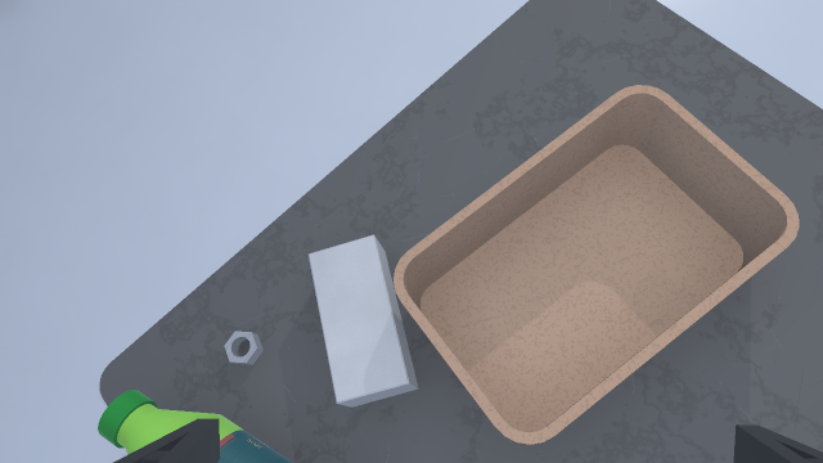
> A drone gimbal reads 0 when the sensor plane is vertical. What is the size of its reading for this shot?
~68°
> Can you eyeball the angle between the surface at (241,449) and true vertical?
~33°
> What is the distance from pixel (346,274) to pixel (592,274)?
~15 centimeters
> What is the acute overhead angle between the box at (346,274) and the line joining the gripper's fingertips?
~75°
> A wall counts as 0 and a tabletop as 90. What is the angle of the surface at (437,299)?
~90°
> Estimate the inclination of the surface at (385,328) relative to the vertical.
~90°
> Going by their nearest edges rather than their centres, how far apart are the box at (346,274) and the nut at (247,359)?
~5 centimeters
